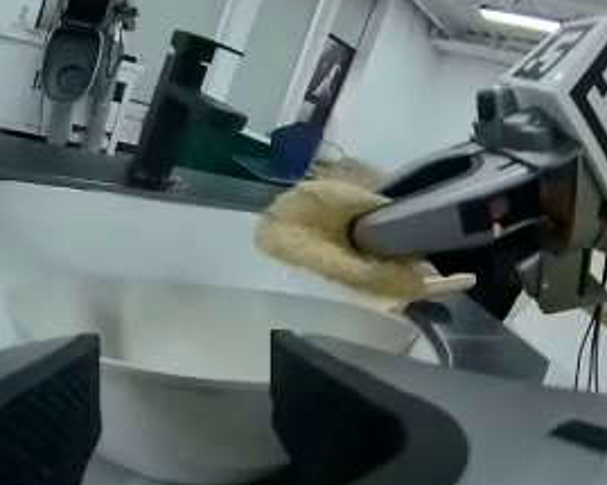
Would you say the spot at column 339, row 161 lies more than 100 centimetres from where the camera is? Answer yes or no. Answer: Yes.
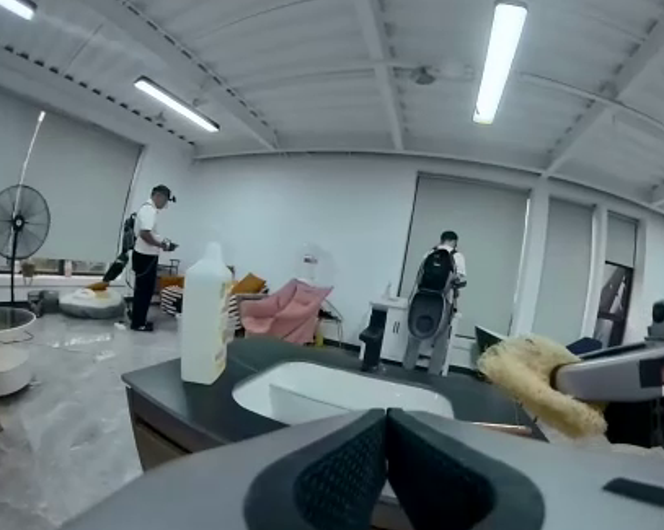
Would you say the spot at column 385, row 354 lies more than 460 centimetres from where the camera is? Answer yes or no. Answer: No.
